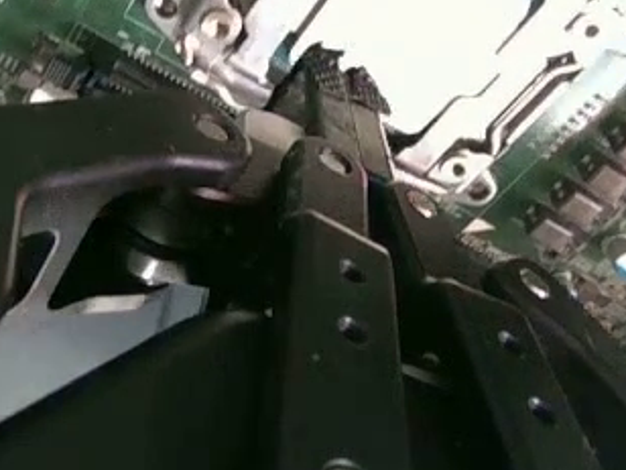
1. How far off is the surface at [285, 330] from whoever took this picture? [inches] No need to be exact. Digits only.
3
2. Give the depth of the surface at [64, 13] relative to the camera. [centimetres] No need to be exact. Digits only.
18
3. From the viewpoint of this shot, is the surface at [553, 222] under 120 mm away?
No
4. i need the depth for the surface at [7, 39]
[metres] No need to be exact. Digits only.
0.19
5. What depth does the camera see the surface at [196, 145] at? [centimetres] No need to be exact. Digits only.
11
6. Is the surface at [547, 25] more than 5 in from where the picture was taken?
Yes
